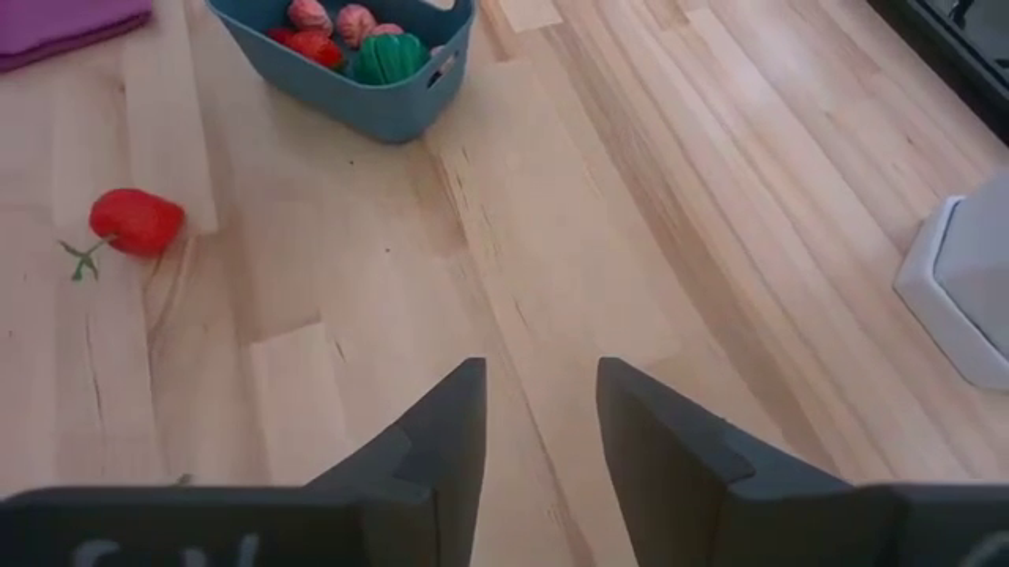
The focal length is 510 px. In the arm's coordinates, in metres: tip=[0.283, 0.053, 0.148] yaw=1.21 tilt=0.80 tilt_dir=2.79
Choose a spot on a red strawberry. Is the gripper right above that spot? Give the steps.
Red strawberry: at (134, 221)
Going straight down, the gripper lands at: (524, 465)
Offset right in the image ≈ -0.216 m
Offset up in the image ≈ 0.122 m
Image right, in the arm's axes = (cos(yaw), sin(yaw)) = (cos(1.21), sin(1.21)) = (0.353, 0.936)
Image up, in the arm's axes = (-sin(yaw), cos(yaw)) = (-0.936, 0.353)
Move = offset right × image right + offset up × image up = -0.216 × (0.353, 0.936) + 0.122 × (-0.936, 0.353) = (-0.190, -0.159) m
Target = tip + move = (0.283, 0.053) + (-0.190, -0.159) = (0.093, -0.106) m
Distance to move = √((-0.190)² + (-0.159)²) = 0.248 m
Lined up (within 0.02 m)? 0.248 ≥ 0.02, so no
